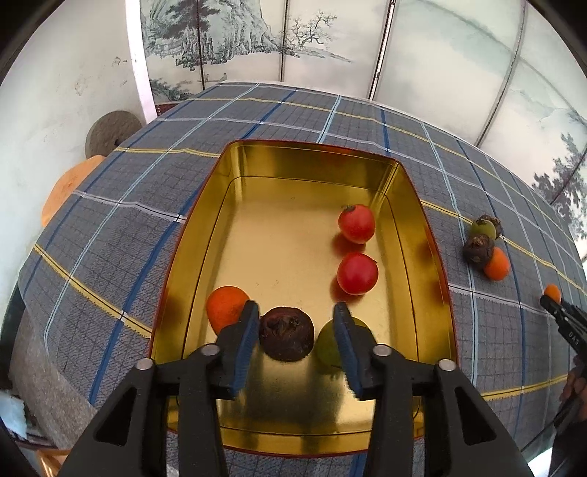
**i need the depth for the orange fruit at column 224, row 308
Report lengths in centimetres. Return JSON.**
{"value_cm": 13.0}

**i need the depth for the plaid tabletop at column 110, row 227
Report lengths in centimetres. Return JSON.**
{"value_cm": 18.9}

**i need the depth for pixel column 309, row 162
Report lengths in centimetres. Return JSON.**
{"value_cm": 21.7}

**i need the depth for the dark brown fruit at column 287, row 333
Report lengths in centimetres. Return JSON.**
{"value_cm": 13.0}

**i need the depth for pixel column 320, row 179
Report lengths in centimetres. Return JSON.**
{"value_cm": 23.4}

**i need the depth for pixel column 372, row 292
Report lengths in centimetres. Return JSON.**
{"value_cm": 17.4}

